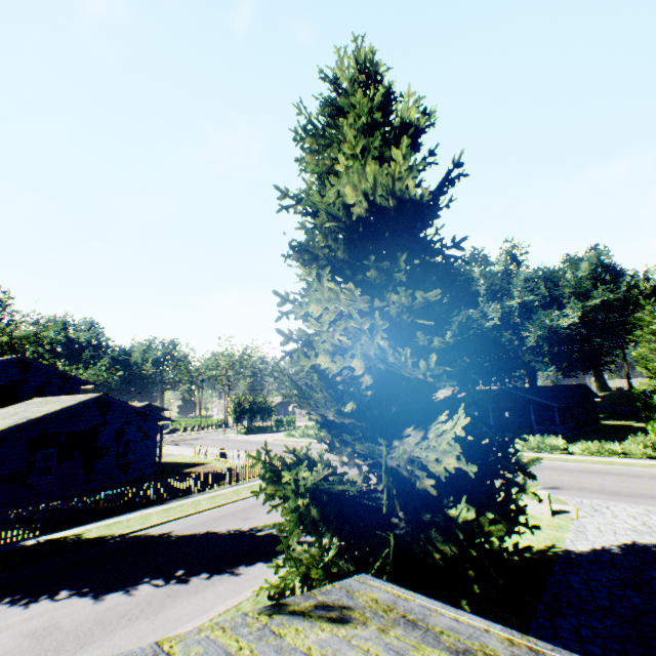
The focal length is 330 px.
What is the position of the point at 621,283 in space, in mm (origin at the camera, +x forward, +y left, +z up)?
(69188, -61944, 9405)

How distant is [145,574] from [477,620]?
497 inches

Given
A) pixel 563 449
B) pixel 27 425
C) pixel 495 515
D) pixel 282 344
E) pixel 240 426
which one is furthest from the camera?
pixel 240 426

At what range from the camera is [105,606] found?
9.60 m

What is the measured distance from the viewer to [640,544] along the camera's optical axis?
11.6 metres

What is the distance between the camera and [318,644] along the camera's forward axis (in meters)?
2.52

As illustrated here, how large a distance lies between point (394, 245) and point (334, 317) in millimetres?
2641

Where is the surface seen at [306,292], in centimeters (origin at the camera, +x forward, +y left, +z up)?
(812, 52, 88)

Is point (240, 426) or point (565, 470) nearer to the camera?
point (565, 470)

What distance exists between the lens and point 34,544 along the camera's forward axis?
1409cm

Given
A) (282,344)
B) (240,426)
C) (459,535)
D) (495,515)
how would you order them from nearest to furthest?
1. (459,535)
2. (495,515)
3. (282,344)
4. (240,426)

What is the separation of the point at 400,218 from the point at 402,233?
571mm

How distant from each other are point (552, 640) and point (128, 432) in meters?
25.5

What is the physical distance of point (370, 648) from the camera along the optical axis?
2.52 metres

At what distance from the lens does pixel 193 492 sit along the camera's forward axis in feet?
68.7

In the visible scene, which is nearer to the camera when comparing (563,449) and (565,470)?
(565,470)

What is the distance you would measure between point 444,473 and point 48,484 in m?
23.2

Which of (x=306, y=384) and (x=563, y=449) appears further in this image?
(x=563, y=449)

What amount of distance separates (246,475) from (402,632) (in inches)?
925

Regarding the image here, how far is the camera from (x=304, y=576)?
241 inches

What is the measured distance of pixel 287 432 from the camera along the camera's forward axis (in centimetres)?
5031

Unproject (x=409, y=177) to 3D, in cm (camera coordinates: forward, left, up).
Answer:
(779, -194, 357)

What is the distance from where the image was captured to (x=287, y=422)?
66562 mm
